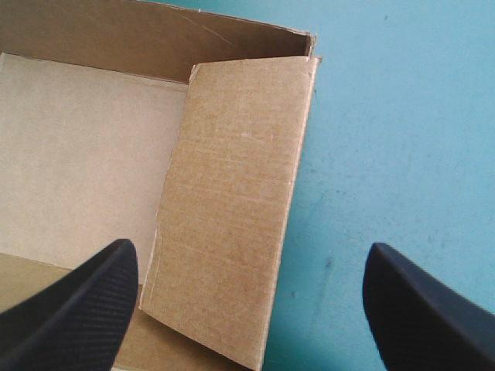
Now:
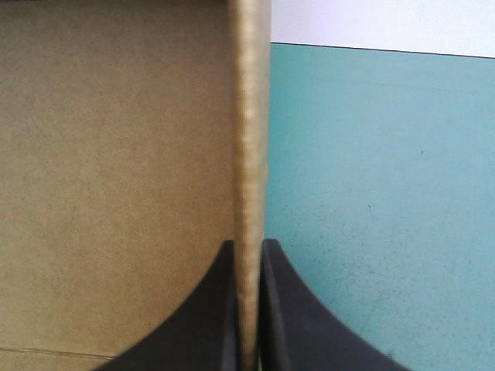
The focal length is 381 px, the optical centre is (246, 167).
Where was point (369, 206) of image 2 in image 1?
[314, 90]
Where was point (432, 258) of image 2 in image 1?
[384, 152]
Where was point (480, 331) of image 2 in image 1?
[431, 234]
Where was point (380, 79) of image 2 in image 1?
out of view
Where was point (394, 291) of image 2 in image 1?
[336, 193]
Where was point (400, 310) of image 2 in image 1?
[342, 213]
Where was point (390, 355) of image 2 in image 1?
[327, 263]
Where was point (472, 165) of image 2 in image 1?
[445, 33]
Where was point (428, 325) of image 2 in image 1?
[373, 229]
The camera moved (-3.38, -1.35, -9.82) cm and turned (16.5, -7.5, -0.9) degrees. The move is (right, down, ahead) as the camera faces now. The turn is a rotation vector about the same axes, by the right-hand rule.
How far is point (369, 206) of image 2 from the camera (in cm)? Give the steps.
In image 1: (314, 90)
Lens distortion: small
Corrected for the turn = (314, 90) rotated by (-16.5, 7.5, 0.9) degrees = (366, 202)
Parallax in y = 202 - 206 = -4 px, too small to triangulate
Estimated depth ≈ 42.4 cm
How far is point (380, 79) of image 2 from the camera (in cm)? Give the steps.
In image 1: out of view, so can't triangulate
Estimated depth ≈ 48.8 cm
